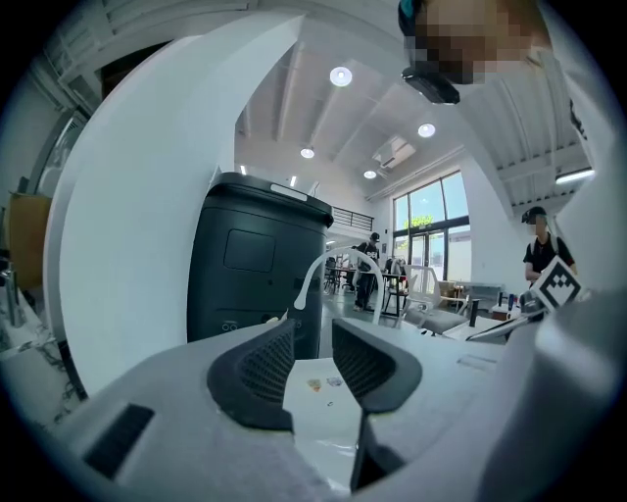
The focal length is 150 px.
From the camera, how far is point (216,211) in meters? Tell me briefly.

Looks like 0.417 meters.

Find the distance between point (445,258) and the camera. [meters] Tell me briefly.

Approximately 3.907 meters.

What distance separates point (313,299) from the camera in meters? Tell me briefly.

Estimated at 0.570 meters.

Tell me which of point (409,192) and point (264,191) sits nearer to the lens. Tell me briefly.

Pretty sure it's point (264,191).

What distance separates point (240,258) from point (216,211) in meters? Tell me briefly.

Roughly 0.172 meters in a straight line.

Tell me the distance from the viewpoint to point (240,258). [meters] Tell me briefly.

The depth is 0.438 meters.

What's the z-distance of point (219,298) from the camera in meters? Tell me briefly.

About 0.403 meters from the camera.

